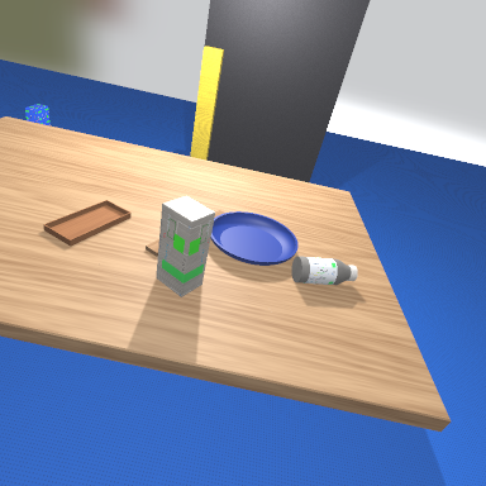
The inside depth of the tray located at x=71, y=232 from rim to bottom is 1.1 centimetres.
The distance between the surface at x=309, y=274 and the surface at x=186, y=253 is 23.3 centimetres.
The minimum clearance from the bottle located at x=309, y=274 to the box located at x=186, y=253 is 17.2 centimetres.
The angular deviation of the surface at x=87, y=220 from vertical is 90 degrees.
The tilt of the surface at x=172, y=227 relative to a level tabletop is 90 degrees.
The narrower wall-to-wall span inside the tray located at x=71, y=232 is 6.6 centimetres.
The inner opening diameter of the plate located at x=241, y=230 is 17.6 centimetres.
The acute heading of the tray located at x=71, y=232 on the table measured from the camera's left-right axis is 61 degrees.
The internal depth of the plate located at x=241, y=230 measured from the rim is 2.1 centimetres.
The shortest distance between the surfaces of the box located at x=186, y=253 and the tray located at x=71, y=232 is 16.3 centimetres.
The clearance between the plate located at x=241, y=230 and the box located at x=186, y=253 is 8.2 centimetres.
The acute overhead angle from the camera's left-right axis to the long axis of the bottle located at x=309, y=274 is 9 degrees.
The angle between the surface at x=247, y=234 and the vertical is 90 degrees.
